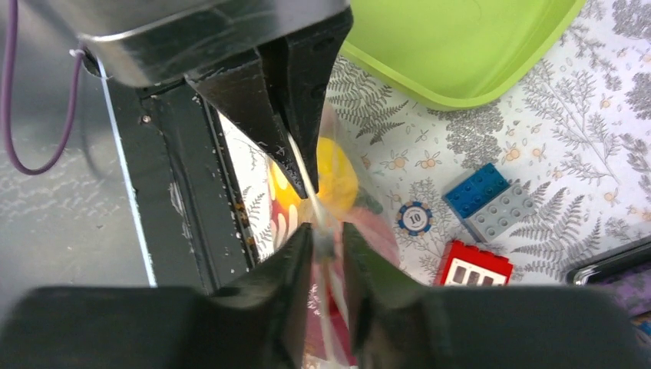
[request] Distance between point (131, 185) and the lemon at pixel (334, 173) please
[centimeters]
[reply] My estimate is 31.9 cm.
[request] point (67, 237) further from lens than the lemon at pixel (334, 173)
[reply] Yes.
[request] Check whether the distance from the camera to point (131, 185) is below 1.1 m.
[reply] Yes.
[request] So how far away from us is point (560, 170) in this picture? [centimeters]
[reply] I'd estimate 37.4 cm.
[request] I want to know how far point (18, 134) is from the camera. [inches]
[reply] Close to 18.4 in.
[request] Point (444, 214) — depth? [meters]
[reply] Point (444, 214) sits about 0.383 m away.
